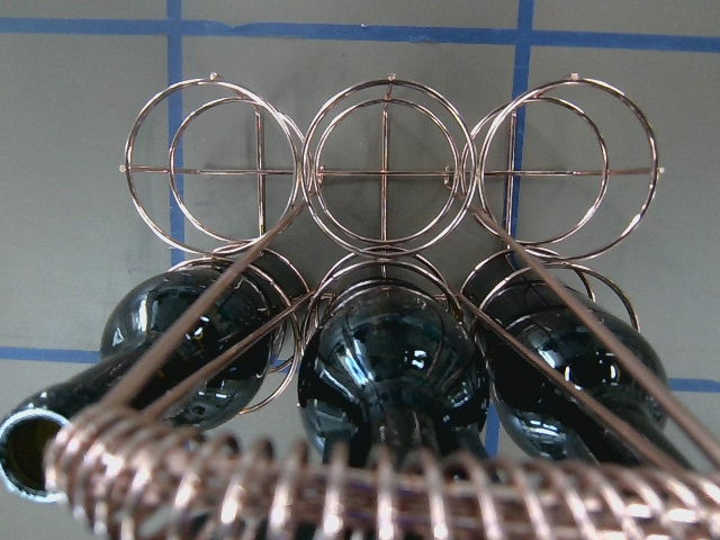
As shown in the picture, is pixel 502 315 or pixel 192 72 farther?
pixel 192 72

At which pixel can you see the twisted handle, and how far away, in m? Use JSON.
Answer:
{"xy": [339, 484], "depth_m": 0.111}

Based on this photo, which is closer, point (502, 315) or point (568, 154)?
point (502, 315)

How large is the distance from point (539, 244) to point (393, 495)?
0.29 m

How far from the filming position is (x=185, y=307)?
8.25 inches

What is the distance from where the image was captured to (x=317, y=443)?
177mm

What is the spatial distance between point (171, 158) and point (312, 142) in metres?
0.10

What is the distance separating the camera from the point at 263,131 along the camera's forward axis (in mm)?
360

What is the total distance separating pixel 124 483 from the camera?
0.11m

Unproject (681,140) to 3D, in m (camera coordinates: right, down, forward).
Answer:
(0.214, -0.086, 0.353)

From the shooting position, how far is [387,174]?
36.2 centimetres

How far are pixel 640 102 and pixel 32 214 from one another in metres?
0.44

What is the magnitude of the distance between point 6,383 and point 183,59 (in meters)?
0.28

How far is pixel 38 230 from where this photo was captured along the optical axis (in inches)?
14.97

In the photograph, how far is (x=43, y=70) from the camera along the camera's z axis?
0.36 meters

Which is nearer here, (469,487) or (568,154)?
(469,487)

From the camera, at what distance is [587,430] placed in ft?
0.64

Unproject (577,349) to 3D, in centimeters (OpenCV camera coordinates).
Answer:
(8.6, 3.4, 21.2)
